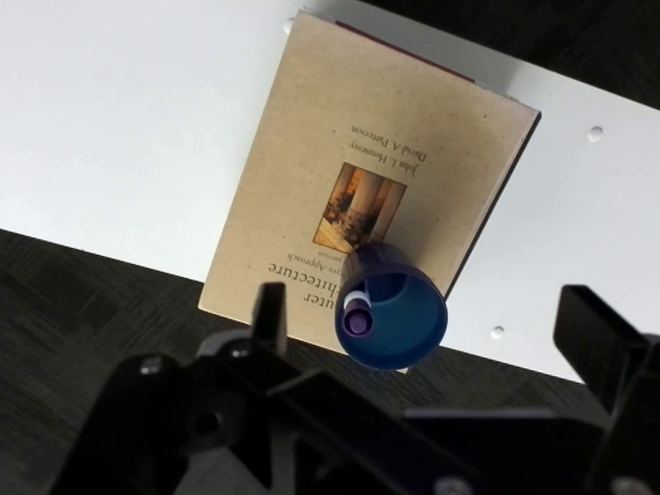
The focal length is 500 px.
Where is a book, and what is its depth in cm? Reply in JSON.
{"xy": [388, 145], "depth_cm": 37.5}
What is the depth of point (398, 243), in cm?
40.2
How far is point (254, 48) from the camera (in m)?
0.437
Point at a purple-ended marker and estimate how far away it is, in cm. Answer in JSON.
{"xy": [357, 303], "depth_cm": 30.0}
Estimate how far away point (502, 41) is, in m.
1.017
